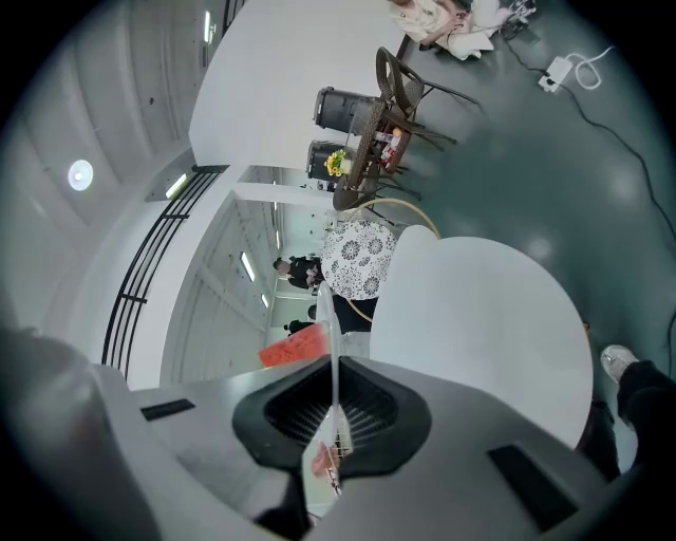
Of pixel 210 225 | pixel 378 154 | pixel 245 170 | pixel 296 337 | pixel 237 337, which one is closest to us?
pixel 296 337

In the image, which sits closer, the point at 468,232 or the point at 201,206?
the point at 468,232

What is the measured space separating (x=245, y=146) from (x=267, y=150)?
1.442ft

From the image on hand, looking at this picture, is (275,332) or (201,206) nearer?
(201,206)

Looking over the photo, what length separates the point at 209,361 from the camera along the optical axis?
7.194 ft

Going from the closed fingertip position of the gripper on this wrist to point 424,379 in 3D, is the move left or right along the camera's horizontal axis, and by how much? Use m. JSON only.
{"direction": "right", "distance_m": 0.051}

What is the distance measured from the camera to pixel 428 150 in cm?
102.2

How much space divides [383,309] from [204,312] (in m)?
2.96

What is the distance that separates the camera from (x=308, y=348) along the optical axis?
0.409ft

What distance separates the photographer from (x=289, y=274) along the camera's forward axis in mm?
2528

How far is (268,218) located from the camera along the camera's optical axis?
454.5 centimetres

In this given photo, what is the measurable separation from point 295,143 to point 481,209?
2.98 metres

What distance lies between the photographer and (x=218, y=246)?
8.197ft

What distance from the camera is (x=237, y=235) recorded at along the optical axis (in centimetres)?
318.0

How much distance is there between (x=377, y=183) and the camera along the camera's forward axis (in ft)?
3.91

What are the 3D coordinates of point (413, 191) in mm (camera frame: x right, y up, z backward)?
(639, 720, -1191)

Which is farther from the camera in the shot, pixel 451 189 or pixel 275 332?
pixel 275 332

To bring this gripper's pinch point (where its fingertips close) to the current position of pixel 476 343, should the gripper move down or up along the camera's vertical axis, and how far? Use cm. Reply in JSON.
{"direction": "down", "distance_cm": 4.0}

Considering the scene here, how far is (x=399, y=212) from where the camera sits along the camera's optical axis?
1512 millimetres

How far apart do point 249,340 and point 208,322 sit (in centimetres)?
215.2

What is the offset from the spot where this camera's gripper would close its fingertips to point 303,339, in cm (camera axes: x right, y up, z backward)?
(-2.2, 0.0, -2.1)

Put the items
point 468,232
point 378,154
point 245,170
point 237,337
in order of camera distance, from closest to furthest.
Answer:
point 468,232 < point 378,154 < point 245,170 < point 237,337

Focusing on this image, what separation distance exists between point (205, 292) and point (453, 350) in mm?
3109

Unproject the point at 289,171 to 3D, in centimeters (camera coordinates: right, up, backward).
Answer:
(-138.5, 301.8, -401.5)

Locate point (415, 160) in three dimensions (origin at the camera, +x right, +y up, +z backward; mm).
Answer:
(715, 1077, -1201)

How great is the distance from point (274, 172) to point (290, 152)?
2.13 metres

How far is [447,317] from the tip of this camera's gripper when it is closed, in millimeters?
221
